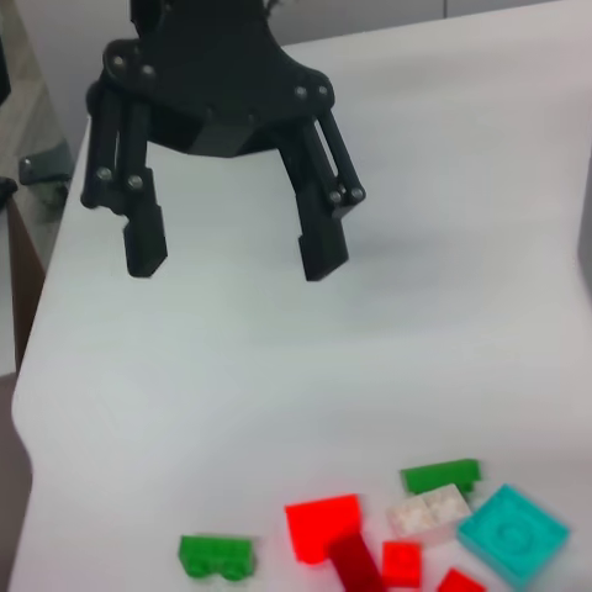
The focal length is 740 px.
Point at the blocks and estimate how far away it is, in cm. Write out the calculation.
Pixel: (391, 548)
Edge pixels: (382, 565), (421, 565)
Apparent size = 421 - 382 = 39 px
True size: about 1.5 cm
Distance from the camera = focal length * true size / apparent size = 740 * 1.5 / 39 = 28.5 cm
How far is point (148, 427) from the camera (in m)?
0.390
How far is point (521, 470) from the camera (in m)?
0.335
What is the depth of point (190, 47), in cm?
27.3
